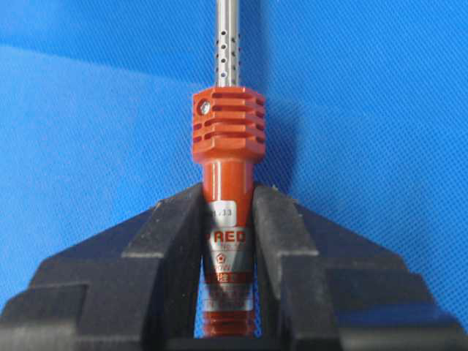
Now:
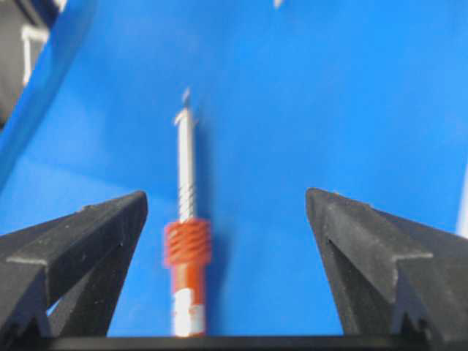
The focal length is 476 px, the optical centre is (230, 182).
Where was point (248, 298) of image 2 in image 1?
hidden
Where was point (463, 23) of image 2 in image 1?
out of view
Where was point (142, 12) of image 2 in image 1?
out of view
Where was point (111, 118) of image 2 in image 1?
out of view
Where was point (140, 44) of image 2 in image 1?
out of view
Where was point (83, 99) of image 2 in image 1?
out of view
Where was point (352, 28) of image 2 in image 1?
out of view
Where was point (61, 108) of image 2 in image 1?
out of view
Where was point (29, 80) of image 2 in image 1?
out of view
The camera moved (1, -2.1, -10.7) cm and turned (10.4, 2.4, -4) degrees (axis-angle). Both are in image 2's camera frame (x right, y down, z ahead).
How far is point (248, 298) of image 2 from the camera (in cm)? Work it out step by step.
Match in image 1: hidden, so can't triangulate
Estimated depth ≈ 26.7 cm
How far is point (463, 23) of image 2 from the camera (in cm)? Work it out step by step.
Match in image 1: out of view, so can't triangulate
Estimated depth ≈ 31.2 cm
